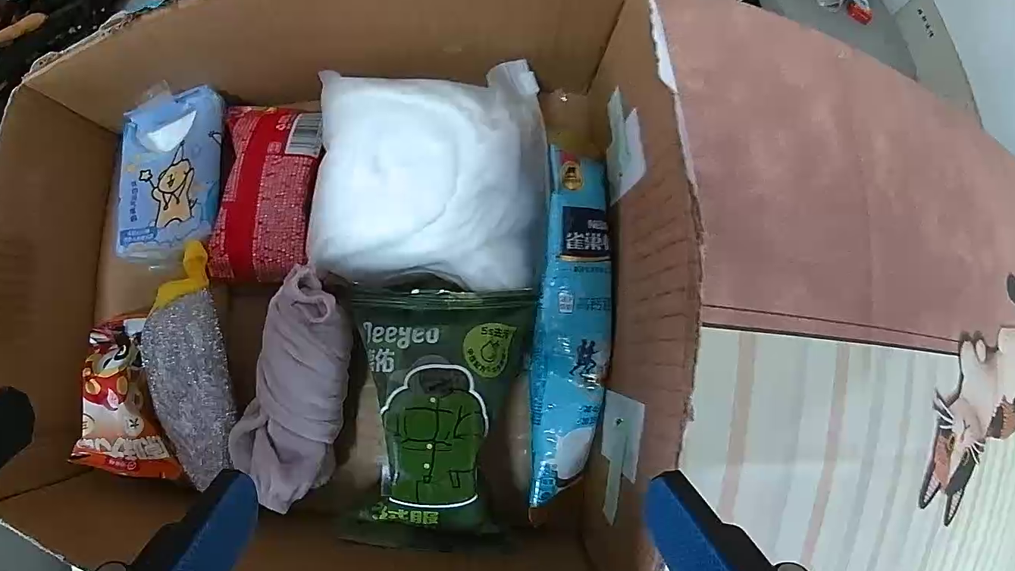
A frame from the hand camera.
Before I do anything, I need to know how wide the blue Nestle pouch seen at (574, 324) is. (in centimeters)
3.3 centimeters
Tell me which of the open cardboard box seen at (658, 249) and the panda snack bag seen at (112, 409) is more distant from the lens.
the panda snack bag
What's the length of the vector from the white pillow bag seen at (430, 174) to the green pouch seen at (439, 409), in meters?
0.090 meters
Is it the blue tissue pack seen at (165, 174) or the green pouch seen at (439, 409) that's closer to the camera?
the green pouch
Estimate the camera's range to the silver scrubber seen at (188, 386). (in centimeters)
20.0 centimeters
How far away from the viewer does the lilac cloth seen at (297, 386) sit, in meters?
0.196 meters
